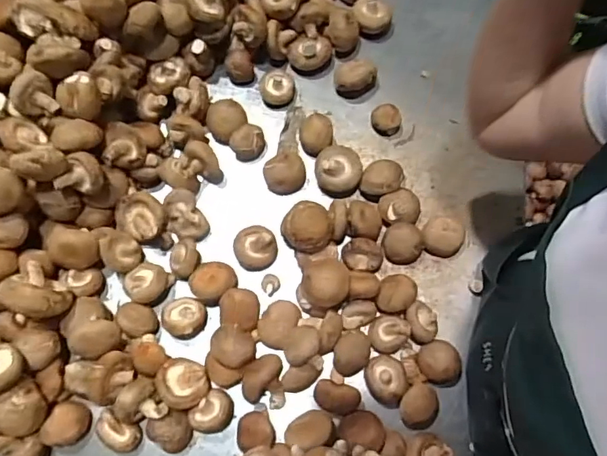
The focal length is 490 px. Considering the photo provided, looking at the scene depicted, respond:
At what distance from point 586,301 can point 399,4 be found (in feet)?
1.700

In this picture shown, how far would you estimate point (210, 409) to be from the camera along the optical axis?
50.4cm

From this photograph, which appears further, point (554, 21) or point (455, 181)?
point (455, 181)

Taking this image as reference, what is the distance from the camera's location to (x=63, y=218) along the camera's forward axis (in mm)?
553

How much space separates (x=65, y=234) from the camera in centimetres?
52.9

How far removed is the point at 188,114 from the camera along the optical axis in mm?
588

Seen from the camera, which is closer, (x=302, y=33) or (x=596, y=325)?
(x=596, y=325)

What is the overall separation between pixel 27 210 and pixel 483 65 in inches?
18.92

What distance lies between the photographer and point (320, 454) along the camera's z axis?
43.0 centimetres

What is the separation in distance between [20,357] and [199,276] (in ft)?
0.619

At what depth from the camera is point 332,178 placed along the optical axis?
0.575m

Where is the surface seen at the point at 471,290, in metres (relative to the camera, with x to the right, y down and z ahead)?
(0.192, 0.071, 0.559)

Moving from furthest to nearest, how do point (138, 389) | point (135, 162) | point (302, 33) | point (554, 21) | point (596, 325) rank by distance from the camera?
point (302, 33) > point (135, 162) > point (138, 389) > point (554, 21) > point (596, 325)

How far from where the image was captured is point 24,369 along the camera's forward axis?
19.50 inches

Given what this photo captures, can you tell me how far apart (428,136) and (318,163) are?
149 millimetres

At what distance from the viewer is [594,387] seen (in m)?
0.269

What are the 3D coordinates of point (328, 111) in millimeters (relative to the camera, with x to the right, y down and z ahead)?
(32, -150, 631)

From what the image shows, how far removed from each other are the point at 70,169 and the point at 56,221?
0.255 ft

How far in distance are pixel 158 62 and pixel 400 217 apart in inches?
13.54

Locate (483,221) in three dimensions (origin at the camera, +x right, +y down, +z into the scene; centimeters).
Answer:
(21.7, -0.7, 59.0)

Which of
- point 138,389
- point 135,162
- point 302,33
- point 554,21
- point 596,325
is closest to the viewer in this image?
point 596,325

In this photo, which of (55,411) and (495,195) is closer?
(55,411)

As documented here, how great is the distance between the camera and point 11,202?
0.502m
